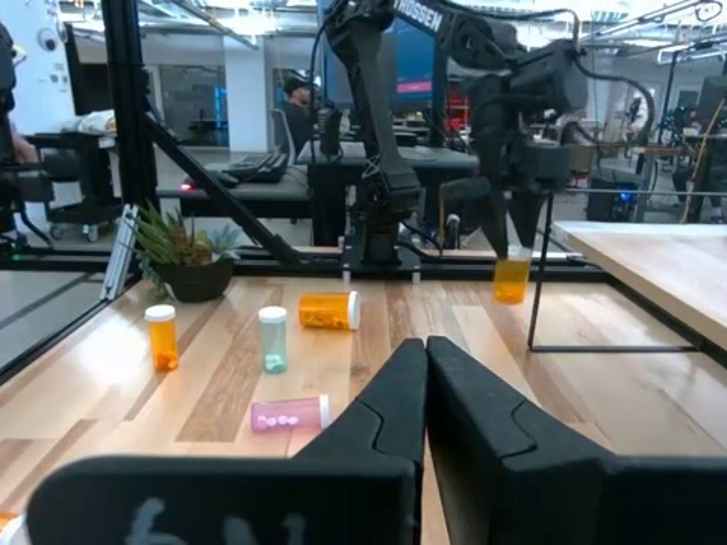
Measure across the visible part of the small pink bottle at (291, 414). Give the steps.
Real size ≈ 6.9 cm
Endpoints: (250, 420), (329, 410)
Apparent size = √((329 − 250)² + (420 − 410)²) = 80 px
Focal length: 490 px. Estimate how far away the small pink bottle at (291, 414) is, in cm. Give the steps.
Distance from the camera = focal length × real size / apparent size = 490 × 6.9 / 80 = 42.3 cm
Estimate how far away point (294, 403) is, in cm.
43.8
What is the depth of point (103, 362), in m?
0.526
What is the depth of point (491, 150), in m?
0.550
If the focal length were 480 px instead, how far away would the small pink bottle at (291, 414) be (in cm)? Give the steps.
Distance from the camera = focal length × real size / apparent size = 480 × 6.9 / 80 = 41.4 cm
